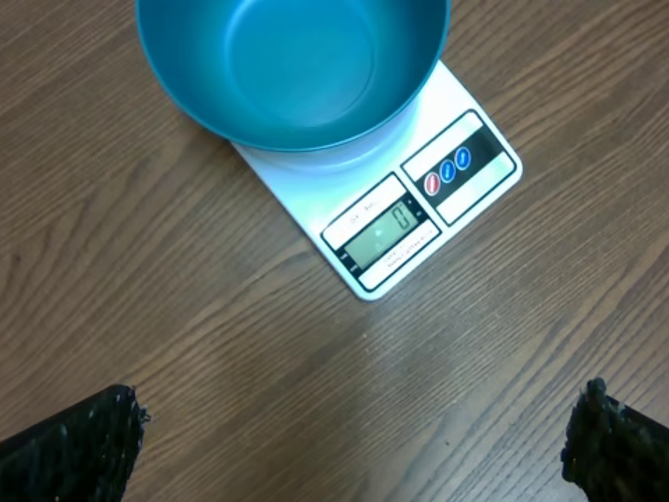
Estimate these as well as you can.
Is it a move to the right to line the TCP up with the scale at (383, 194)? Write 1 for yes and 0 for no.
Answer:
1
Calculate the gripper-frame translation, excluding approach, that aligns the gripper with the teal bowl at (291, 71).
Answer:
left by 4.7 centimeters; up by 4.8 centimeters
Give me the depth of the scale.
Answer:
31.4 centimeters
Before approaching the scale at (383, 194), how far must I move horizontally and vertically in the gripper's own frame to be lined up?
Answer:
right by 1.5 centimeters; down by 3.0 centimeters
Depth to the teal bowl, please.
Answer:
29.9 centimeters
